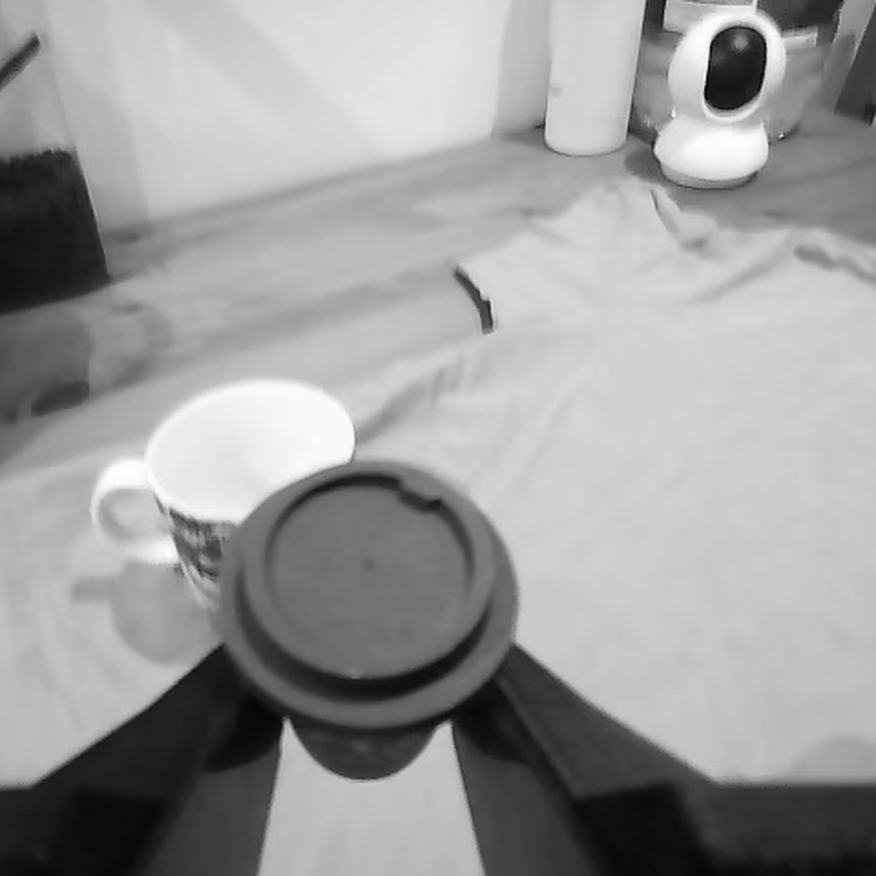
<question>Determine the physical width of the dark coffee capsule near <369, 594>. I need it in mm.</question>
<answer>35</answer>
